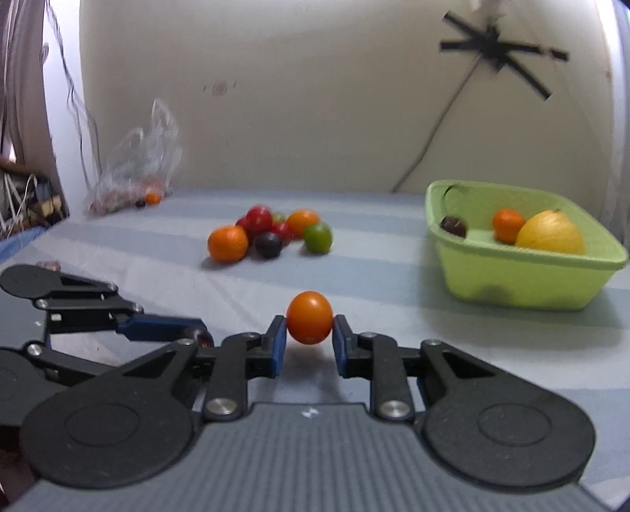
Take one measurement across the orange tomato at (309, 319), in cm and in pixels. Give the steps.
Actual span ≈ 2.6 cm
Opposite edges: (309, 291), (309, 344)
Span in pixels = 344 - 291 = 53 px
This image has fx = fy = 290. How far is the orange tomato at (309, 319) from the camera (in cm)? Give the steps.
Distance from the camera = focal length * actual span / span in pixels = 290 * 2.6 / 53 = 14.2 cm
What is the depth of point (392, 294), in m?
0.217
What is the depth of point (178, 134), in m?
0.593
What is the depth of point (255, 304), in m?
0.224
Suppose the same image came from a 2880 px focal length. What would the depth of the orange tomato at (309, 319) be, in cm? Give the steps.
Distance from the camera = focal length * actual span / span in pixels = 2880 * 2.6 / 53 = 141.3 cm
